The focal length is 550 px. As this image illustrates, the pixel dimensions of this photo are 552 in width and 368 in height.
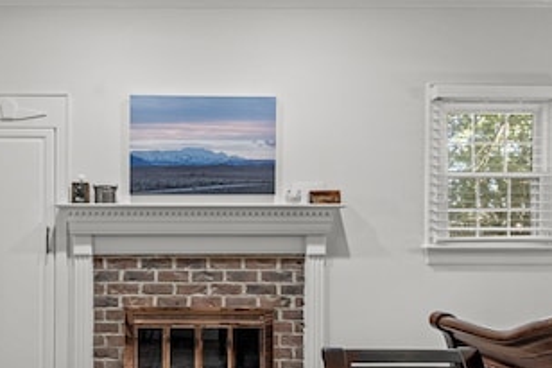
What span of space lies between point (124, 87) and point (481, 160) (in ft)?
7.67

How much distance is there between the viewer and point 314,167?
364cm

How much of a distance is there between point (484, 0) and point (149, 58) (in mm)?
2162

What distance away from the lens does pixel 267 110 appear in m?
3.59

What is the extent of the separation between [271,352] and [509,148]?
2025mm

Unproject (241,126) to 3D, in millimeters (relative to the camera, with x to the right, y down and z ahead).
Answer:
(-241, -355, 3544)

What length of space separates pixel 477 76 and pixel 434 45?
1.11ft

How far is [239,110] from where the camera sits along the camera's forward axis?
3.55 meters

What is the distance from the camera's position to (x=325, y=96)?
12.2 ft

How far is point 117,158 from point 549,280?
113 inches

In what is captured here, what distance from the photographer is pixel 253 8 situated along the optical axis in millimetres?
3665

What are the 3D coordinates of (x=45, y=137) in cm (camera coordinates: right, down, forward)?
(-146, -30, 331)

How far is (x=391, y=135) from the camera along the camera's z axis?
12.3 feet

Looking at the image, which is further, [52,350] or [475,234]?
[475,234]

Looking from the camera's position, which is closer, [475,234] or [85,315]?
[85,315]

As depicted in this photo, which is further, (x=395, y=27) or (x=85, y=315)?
(x=395, y=27)

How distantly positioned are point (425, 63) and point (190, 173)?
5.45ft

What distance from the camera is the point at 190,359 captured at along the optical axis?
3352mm

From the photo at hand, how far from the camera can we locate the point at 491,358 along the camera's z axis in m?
2.11

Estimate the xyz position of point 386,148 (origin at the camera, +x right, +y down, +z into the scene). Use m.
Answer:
(0.67, -0.21, 3.75)

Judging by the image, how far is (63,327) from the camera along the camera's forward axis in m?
3.21
